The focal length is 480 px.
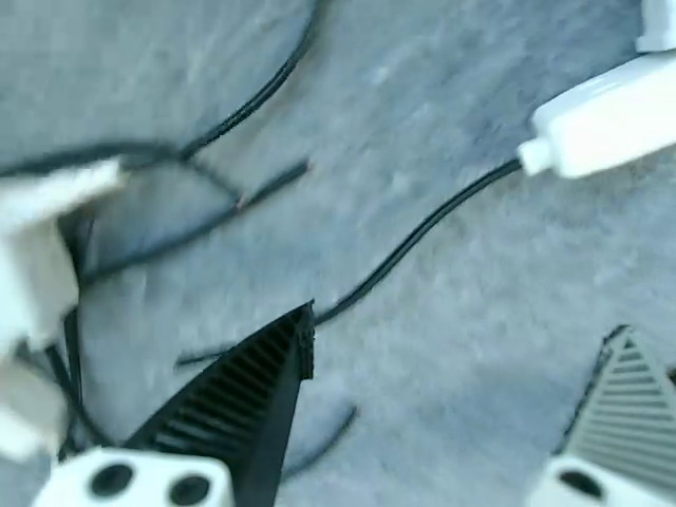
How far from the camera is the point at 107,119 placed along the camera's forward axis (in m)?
0.176

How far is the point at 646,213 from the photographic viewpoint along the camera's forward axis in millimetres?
179

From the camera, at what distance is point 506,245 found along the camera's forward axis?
18.7 centimetres

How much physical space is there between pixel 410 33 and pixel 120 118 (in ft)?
0.353

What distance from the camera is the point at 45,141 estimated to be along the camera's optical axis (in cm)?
18.0

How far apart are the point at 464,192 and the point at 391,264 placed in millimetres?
40

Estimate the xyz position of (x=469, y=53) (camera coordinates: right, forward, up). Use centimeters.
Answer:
(4.5, 16.2, 6.6)

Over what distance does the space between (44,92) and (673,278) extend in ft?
0.810

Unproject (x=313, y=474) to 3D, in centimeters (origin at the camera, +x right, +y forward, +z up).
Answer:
(-1.2, 24.3, -11.4)

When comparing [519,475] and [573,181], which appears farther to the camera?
[519,475]

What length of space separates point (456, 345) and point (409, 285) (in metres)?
0.036

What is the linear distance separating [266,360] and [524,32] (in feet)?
0.440

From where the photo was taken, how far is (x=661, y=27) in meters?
0.151

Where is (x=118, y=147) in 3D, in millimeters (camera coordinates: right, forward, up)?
(-81, 180, 38)

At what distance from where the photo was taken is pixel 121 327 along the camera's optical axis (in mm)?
214

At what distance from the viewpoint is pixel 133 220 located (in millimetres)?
192

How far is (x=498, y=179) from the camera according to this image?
176 mm

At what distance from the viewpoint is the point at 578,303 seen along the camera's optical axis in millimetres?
195

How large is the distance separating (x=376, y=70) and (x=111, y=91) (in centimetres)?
9.5
